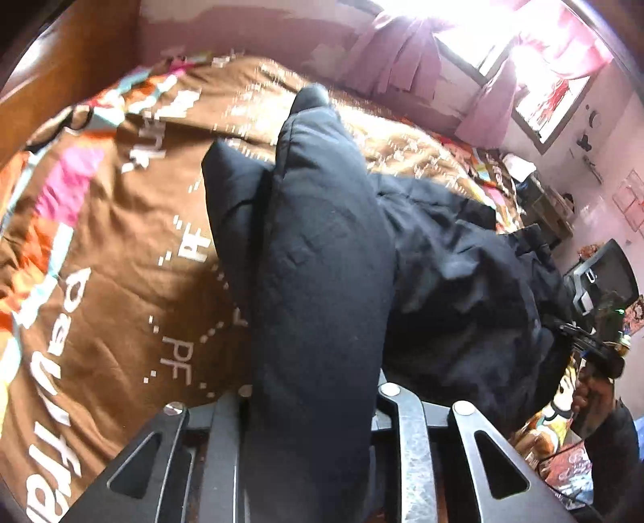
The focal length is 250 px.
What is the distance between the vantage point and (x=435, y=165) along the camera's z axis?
51.9 cm

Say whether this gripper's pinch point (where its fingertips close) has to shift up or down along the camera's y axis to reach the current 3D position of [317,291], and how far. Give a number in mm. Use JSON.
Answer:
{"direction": "up", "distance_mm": 31}

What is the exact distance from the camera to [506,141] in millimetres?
1077

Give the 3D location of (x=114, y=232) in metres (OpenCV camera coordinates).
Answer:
(-0.205, -0.048, 0.180)

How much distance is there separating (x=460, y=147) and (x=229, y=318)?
4.612 feet

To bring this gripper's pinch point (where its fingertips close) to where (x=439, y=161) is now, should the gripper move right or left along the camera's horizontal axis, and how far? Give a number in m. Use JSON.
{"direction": "right", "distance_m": 0.306}

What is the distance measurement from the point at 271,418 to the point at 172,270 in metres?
0.156

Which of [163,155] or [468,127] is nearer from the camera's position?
[163,155]

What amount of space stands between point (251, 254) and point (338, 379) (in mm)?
68

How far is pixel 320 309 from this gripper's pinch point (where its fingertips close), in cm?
6.4

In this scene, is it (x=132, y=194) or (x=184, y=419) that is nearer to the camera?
(x=184, y=419)

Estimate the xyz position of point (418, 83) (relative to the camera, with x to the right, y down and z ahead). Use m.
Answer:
(0.464, -0.926, 0.813)

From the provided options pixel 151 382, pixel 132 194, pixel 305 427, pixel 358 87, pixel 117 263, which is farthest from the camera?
pixel 358 87

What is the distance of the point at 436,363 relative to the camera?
0.531ft

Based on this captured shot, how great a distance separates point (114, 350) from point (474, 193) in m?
0.723

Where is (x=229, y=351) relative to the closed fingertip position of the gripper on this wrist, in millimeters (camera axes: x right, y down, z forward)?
(-64, 16, 32)

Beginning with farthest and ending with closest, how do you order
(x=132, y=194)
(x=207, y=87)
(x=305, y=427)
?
(x=207, y=87) → (x=132, y=194) → (x=305, y=427)

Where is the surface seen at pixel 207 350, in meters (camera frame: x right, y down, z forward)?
(-0.079, 0.050, 0.157)

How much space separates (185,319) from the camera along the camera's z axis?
159mm

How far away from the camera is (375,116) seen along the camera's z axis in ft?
2.491

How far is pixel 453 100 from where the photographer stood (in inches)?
36.06

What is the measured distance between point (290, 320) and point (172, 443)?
0.171 feet

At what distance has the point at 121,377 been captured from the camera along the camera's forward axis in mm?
124

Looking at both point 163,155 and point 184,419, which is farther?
point 163,155

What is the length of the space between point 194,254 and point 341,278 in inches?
6.04

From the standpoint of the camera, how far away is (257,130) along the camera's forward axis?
1.075 ft

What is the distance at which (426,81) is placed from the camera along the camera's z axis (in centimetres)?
80.7
